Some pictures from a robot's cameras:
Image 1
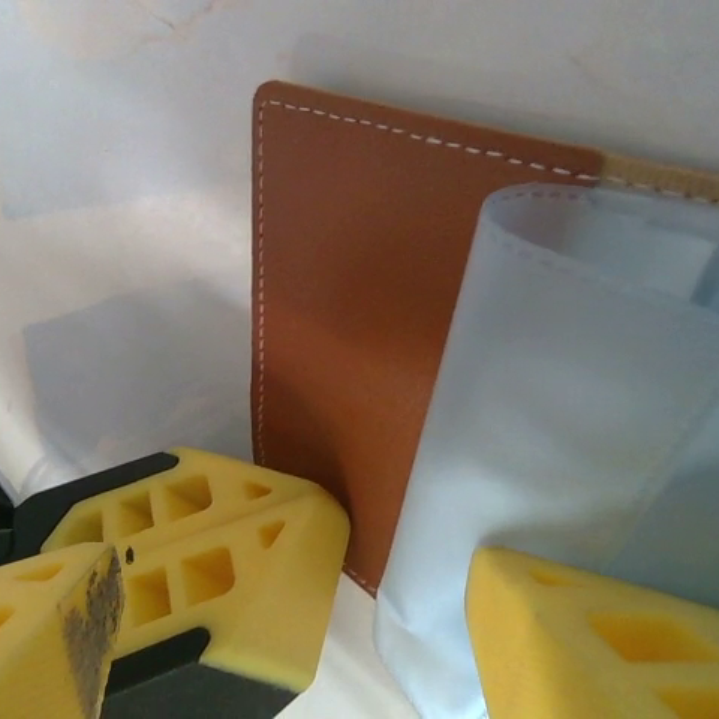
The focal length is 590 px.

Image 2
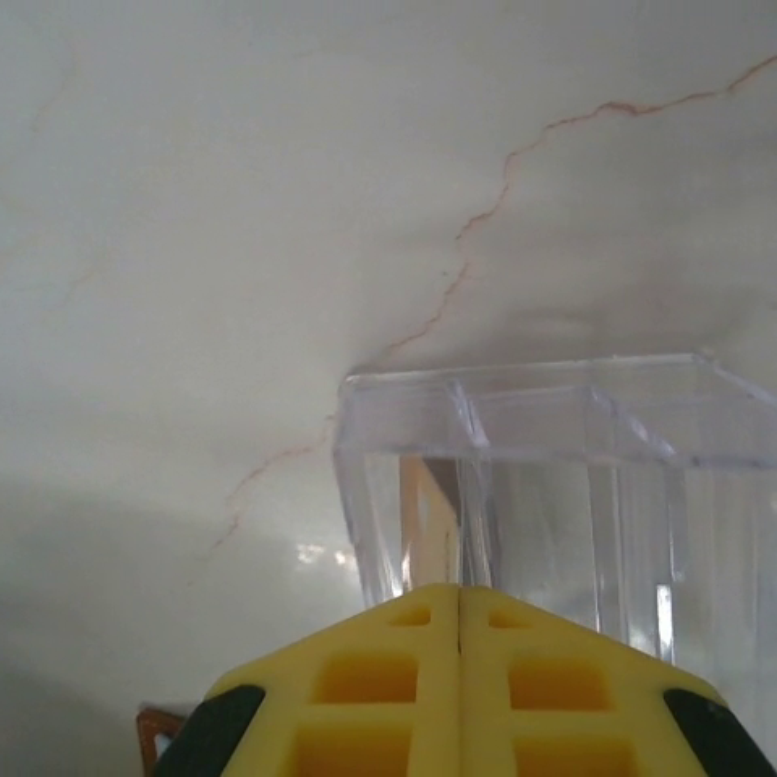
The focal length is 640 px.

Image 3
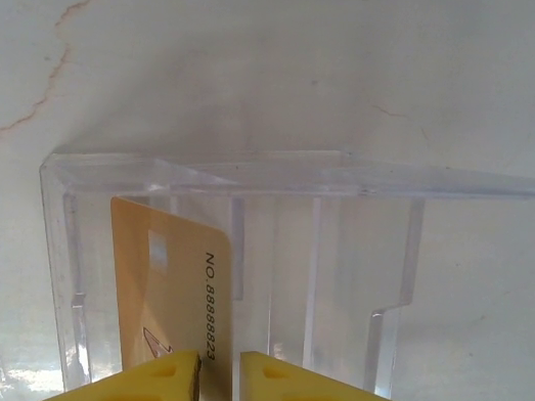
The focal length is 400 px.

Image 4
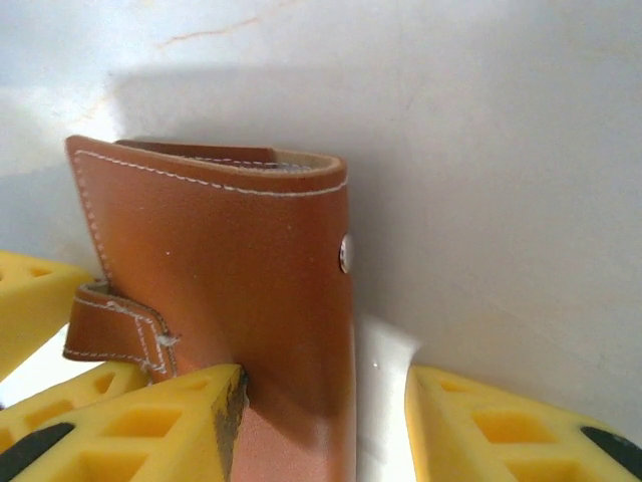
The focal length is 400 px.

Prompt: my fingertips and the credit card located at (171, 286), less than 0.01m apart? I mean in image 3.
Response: No

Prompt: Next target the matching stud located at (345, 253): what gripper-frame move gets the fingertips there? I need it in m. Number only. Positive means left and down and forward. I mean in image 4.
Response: [-0.004, -0.038, -0.005]

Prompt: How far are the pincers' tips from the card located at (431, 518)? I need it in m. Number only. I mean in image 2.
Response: 0.087

